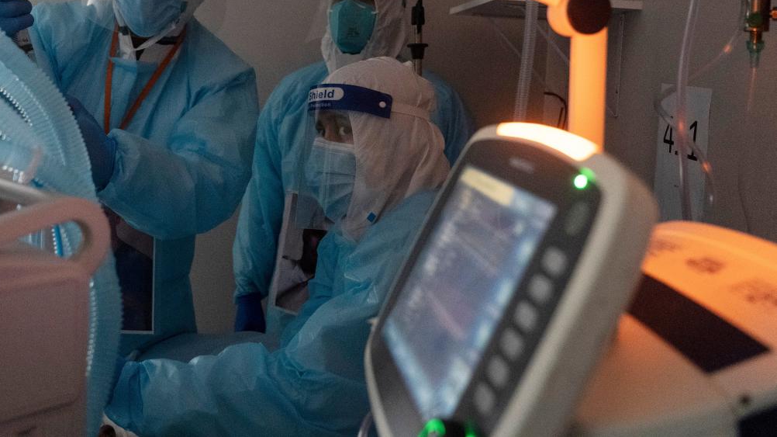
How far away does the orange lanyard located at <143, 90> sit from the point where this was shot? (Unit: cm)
about 222.6 centimetres
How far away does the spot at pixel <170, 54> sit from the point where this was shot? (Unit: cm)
about 224.6 centimetres
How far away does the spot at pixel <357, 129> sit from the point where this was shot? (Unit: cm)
about 189.2 centimetres
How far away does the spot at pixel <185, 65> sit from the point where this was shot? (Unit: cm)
about 225.1 centimetres
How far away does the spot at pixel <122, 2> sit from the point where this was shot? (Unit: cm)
about 219.5 centimetres
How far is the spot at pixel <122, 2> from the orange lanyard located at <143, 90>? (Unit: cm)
about 16.6 centimetres
